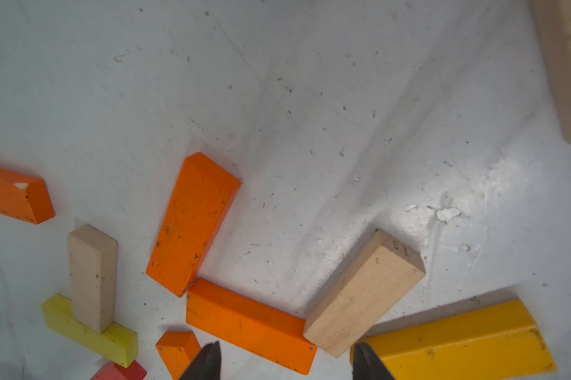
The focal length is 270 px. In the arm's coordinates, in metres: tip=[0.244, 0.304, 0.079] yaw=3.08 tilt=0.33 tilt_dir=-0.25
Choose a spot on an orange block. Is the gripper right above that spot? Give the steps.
Orange block: pixel (8, 193)
Spot straight below the gripper: (323, 259)
Offset right in the picture ≈ -0.219 m
Offset up in the picture ≈ 0.018 m
Picture right, in the arm's axes = (cos(yaw), sin(yaw)) = (cos(3.08), sin(3.08)) = (-0.998, 0.062)
Picture up, in the arm's axes = (-sin(yaw), cos(yaw)) = (-0.062, -0.998)
Move = offset right × picture right + offset up × picture up = -0.219 × (-0.998, 0.062) + 0.018 × (-0.062, -0.998) = (0.217, -0.032) m
Target = tip + move = (0.244, 0.304) + (0.217, -0.032) = (0.461, 0.272) m
Length of the move = √(0.217² + (-0.032)²) = 0.219 m
Lined up (within 0.02 m)? 0.219 ≥ 0.02, so no
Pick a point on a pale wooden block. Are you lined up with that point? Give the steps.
Pale wooden block: pixel (385, 272)
Spot straight below the gripper: (323, 259)
Offset right in the picture ≈ 0.032 m
Offset up in the picture ≈ 0.009 m, ignoring height (the point only appears below the landing spot because of the viewpoint)
Picture right, in the arm's axes = (cos(yaw), sin(yaw)) = (cos(3.08), sin(3.08)) = (-0.998, 0.062)
Picture up, in the arm's axes = (-sin(yaw), cos(yaw)) = (-0.062, -0.998)
Move = offset right × picture right + offset up × picture up = 0.032 × (-0.998, 0.062) + 0.009 × (-0.062, -0.998) = (-0.032, -0.007) m
Target = tip + move = (0.244, 0.304) + (-0.032, -0.007) = (0.212, 0.297) m
Length of the move = √((-0.032)² + (-0.007)²) = 0.033 m
Lined up (within 0.02 m)? 0.033 ≥ 0.02, so no
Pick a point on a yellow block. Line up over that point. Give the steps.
Yellow block: pixel (488, 345)
Spot straight below the gripper: (323, 259)
Offset right in the picture ≈ 0.080 m
Offset up in the picture ≈ -0.018 m
Picture right, in the arm's axes = (cos(yaw), sin(yaw)) = (cos(3.08), sin(3.08)) = (-0.998, 0.062)
Picture up, in the arm's axes = (-sin(yaw), cos(yaw)) = (-0.062, -0.998)
Move = offset right × picture right + offset up × picture up = 0.080 × (-0.998, 0.062) + (-0.018) × (-0.062, -0.998) = (-0.079, 0.023) m
Target = tip + move = (0.244, 0.304) + (-0.079, 0.023) = (0.165, 0.327) m
Length of the move = √((-0.079)² + 0.023²) = 0.082 m
Lined up already (within 0.02 m)? 0.082 ≥ 0.02, so no
